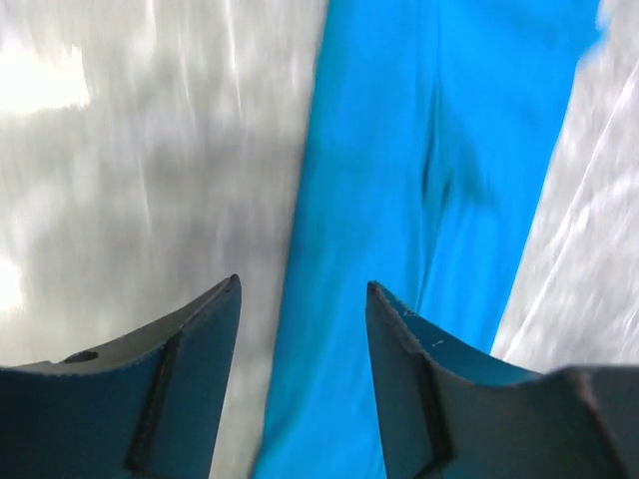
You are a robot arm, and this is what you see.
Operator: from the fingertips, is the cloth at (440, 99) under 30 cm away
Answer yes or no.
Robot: Yes.
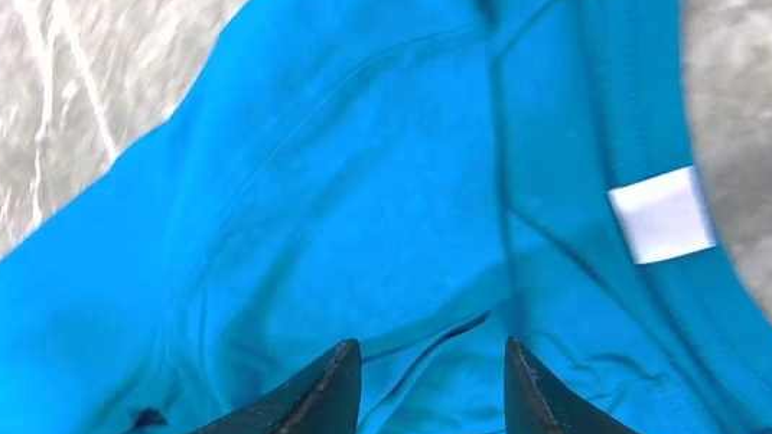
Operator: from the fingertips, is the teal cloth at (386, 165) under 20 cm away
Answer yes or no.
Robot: Yes.
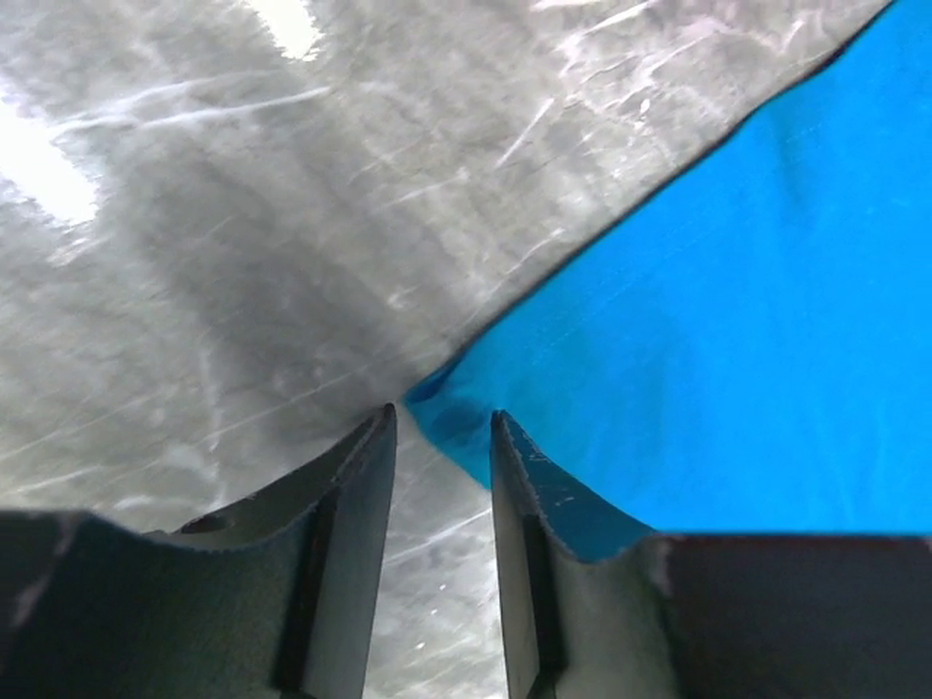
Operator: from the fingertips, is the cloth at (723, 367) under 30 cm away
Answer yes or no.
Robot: Yes.
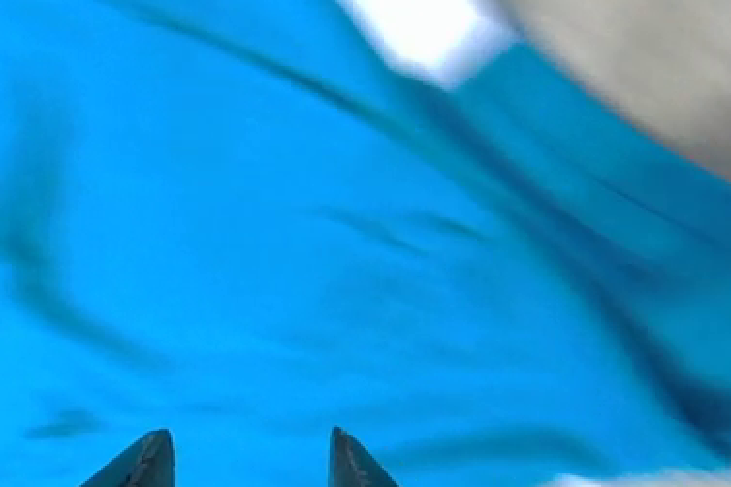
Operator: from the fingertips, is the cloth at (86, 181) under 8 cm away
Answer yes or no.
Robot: No.
